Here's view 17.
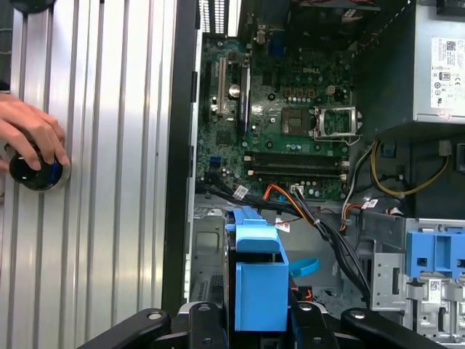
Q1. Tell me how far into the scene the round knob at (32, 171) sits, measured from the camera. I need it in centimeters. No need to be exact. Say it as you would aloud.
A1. Forty centimetres

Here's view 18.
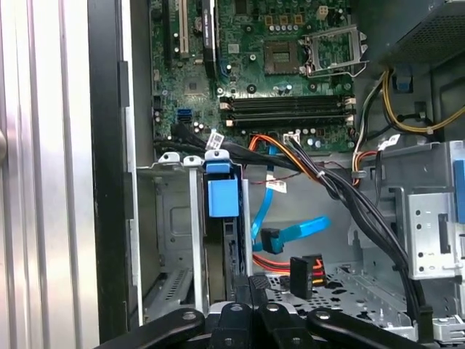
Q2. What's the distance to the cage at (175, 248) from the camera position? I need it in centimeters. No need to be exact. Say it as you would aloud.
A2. Thirty-six centimetres

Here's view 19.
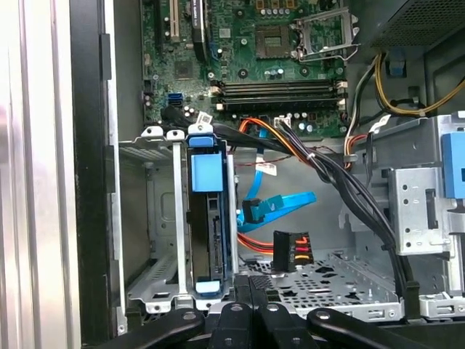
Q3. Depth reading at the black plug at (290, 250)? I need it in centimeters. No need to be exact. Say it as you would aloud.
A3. Eighteen centimetres

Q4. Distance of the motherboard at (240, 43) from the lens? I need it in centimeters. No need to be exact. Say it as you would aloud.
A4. Thirty-five centimetres

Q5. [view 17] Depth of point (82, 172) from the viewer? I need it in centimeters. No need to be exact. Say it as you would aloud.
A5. Forty-five centimetres

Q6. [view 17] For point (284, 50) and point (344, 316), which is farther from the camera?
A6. Point (284, 50)

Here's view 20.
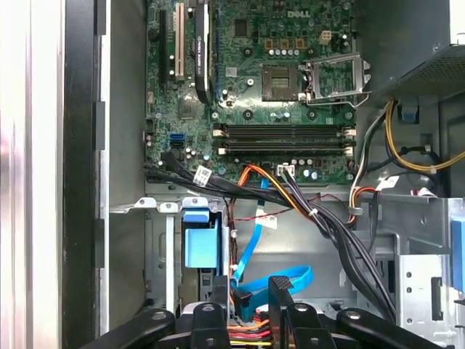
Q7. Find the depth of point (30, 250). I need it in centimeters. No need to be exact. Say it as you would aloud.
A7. Thirty-six centimetres

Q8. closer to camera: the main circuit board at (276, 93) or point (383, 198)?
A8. Point (383, 198)

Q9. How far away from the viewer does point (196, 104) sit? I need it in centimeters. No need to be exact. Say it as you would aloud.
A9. Thirty-four centimetres

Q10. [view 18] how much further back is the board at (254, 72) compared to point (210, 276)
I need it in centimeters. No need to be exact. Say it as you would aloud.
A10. Fourteen centimetres

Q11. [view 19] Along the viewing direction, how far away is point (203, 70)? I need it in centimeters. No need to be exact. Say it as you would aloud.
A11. Thirty-five centimetres

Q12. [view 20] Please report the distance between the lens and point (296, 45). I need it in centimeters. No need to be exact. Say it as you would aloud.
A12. Thirty-four centimetres

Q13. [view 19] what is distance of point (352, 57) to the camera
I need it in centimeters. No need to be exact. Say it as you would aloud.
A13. Thirty-four centimetres

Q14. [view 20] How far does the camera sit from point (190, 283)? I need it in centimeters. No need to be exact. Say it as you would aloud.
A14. Twenty centimetres

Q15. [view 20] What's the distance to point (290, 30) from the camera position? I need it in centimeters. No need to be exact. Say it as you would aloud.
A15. Thirty-four centimetres

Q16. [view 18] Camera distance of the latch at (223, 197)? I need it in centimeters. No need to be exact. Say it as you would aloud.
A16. Twenty-one centimetres

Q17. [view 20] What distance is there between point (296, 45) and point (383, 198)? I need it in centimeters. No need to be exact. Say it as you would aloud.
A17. Twenty centimetres

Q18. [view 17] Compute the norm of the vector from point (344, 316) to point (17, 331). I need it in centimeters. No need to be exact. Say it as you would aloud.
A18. Fifty-three centimetres

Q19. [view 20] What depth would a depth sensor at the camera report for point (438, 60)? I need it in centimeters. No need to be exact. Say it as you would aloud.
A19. Twenty-two centimetres

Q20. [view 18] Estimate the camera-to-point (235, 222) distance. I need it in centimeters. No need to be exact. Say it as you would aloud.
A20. Twenty-one centimetres

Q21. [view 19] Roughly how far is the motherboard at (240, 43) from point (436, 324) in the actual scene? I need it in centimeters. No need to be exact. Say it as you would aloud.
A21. Thirty-three centimetres

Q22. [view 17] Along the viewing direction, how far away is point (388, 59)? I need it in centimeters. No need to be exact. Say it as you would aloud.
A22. Thirty-six centimetres

